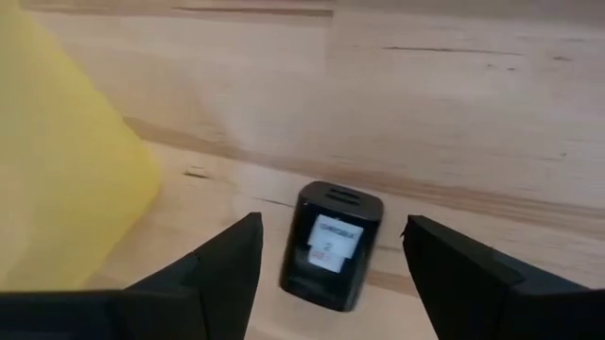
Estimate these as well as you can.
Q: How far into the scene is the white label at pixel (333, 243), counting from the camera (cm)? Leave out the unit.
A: 10
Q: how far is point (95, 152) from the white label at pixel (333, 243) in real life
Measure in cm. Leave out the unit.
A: 15
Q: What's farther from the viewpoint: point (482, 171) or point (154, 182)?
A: point (154, 182)
